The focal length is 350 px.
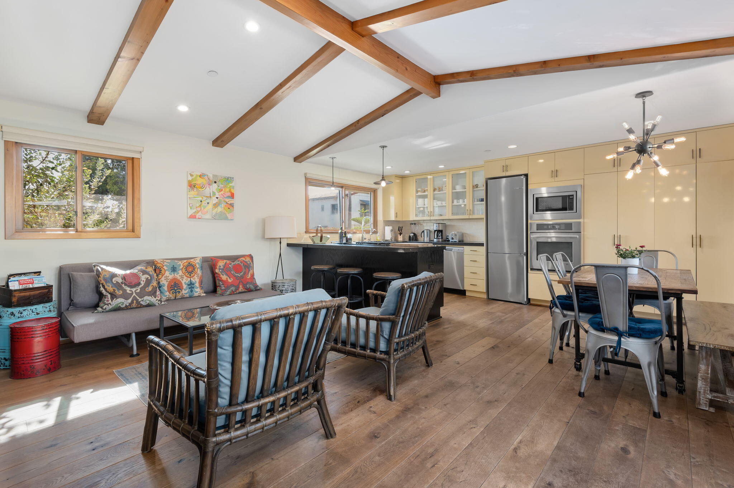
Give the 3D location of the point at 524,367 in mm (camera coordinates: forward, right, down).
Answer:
(2855, 1297, 1018)

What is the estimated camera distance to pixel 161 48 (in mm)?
2807

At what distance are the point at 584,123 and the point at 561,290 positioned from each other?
2138 millimetres

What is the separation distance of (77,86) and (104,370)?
2533 mm

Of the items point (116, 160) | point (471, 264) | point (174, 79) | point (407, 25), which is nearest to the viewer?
point (407, 25)

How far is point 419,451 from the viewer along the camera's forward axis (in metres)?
1.78

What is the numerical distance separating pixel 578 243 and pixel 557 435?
12.1 ft

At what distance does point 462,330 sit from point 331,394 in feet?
6.62

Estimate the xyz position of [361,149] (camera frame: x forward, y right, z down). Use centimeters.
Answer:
(510, -8, -139)

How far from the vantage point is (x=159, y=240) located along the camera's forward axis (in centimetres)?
419

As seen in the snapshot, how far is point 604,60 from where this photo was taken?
261cm

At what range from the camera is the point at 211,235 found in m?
4.65

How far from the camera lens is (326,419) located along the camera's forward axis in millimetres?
1879

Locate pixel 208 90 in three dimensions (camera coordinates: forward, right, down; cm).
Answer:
(345, -158, -153)

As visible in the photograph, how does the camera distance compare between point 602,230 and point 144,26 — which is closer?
point 144,26

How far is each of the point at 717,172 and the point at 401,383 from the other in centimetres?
437

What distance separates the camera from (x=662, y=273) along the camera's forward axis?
118 inches

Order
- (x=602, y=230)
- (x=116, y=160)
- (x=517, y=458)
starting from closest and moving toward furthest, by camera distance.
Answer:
(x=517, y=458) < (x=116, y=160) < (x=602, y=230)

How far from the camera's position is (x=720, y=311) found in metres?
2.73

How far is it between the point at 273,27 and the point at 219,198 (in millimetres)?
2622

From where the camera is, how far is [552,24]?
2.32 m

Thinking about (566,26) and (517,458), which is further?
(566,26)

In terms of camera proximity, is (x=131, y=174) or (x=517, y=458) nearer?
(x=517, y=458)
